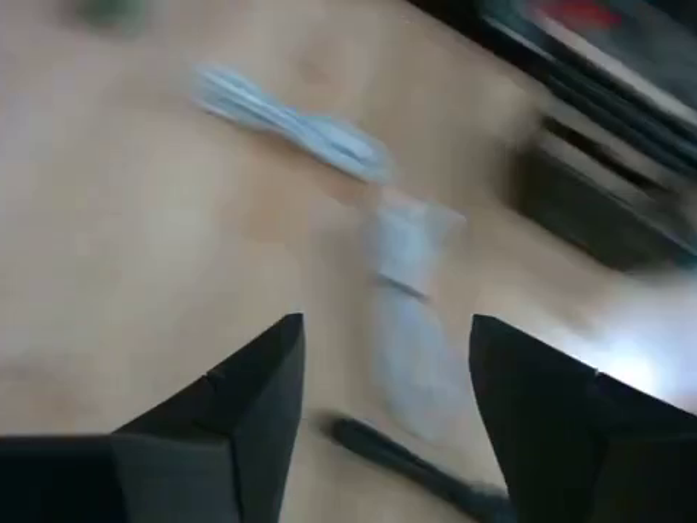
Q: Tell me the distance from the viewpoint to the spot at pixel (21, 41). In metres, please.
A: 0.227 metres or so.
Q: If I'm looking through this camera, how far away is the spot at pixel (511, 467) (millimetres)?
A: 87 millimetres from the camera.
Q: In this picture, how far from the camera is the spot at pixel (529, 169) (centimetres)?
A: Looks like 31.1 centimetres.
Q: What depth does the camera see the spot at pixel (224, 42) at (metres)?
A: Approximately 0.291 metres.
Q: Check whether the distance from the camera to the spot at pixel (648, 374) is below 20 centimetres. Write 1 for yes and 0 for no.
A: 0
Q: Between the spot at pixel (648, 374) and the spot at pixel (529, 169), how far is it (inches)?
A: About 6.1 inches.
